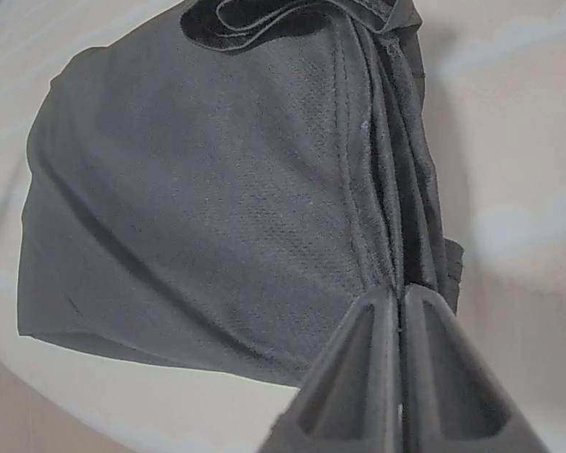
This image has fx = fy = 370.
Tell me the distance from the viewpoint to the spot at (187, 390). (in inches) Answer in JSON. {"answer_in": 7.0}
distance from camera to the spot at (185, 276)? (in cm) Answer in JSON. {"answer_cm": 15.9}
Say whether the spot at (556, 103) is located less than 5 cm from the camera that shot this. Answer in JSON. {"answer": false}
